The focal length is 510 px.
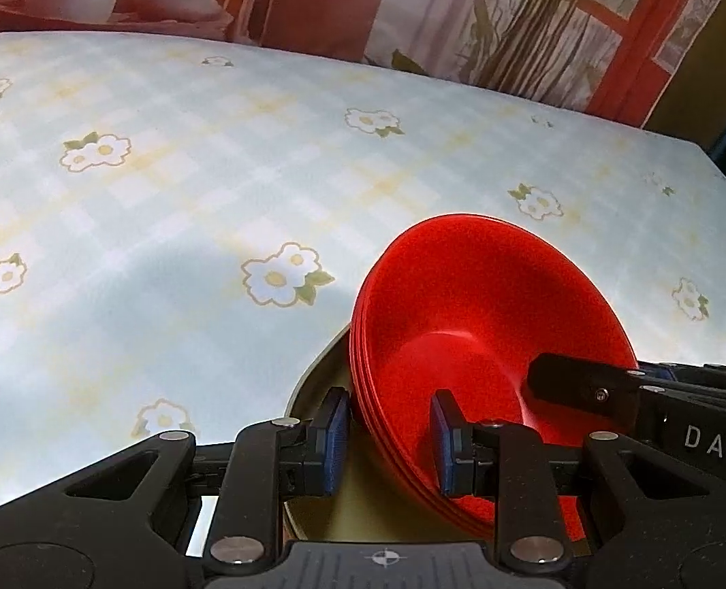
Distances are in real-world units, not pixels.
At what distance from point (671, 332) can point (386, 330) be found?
9.19 inches

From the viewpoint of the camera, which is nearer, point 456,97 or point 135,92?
point 135,92

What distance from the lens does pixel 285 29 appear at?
46.5 centimetres

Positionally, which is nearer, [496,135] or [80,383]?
[80,383]

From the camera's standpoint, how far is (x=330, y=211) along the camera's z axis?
28.3 centimetres

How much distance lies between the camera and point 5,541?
0.174 feet

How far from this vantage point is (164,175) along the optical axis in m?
0.268

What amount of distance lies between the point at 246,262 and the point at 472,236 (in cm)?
11.2

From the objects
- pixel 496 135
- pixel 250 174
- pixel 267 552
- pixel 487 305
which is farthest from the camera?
pixel 496 135

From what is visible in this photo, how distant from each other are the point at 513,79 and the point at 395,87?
197 millimetres

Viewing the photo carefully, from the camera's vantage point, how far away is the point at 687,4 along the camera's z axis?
429mm

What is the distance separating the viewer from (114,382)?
188 mm

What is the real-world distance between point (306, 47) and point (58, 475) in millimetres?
464

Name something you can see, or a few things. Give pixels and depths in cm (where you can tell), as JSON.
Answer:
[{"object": "table", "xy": [124, 228], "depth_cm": 23.8}, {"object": "pale beige plate", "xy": [322, 392]}]

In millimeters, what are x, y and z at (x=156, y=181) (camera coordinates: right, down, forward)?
(-116, -63, 263)

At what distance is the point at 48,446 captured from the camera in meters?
0.163

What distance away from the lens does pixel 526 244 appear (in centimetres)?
20.0

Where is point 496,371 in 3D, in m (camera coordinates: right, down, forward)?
(0.056, 0.033, 0.208)
